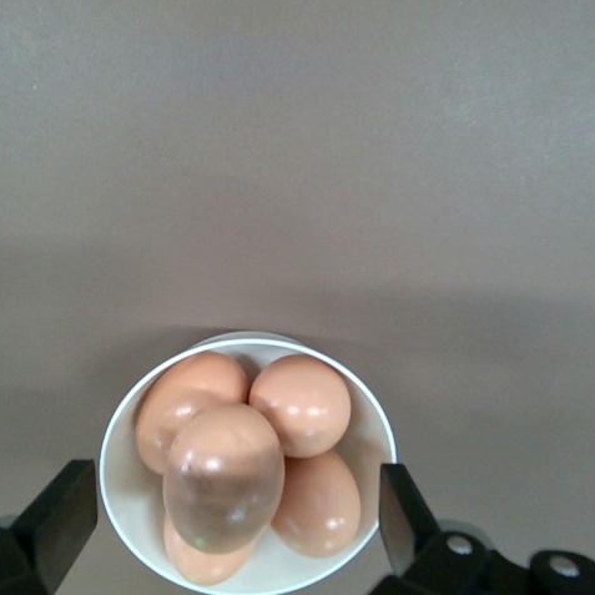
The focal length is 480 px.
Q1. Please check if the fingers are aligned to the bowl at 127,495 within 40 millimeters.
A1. No.

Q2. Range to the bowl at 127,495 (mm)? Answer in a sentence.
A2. From the lens, the bowl at 127,495 is about 206 millimeters away.

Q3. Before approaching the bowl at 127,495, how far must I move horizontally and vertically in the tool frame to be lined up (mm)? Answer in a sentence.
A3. It's 51 millimeters left and 30 millimeters down in the gripper's frame.

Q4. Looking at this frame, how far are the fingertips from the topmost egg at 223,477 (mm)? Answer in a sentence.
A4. Right now, the topmost egg at 223,477 is 6 millimeters from the gripper tips.

